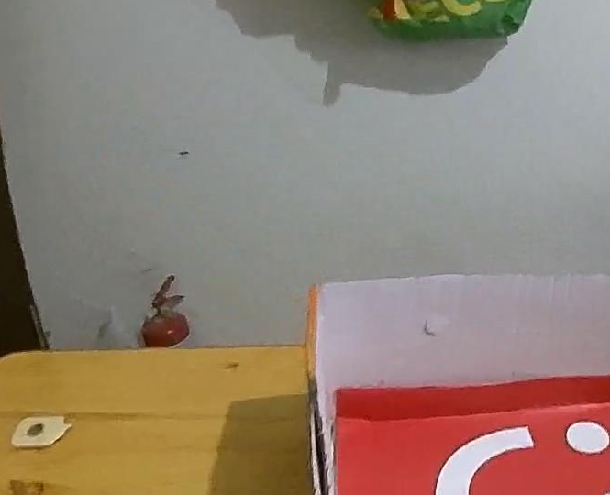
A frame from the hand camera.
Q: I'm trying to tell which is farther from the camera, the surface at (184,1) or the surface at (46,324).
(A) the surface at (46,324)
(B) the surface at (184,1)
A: A
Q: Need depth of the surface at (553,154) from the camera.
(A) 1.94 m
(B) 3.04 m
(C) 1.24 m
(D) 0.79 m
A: C
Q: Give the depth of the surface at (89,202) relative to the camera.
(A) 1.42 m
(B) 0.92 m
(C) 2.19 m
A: A
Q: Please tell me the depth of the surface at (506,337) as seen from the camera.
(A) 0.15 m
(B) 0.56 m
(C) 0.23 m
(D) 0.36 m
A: D
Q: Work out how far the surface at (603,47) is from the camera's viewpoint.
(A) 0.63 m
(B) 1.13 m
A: B
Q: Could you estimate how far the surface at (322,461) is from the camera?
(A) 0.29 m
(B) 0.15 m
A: A
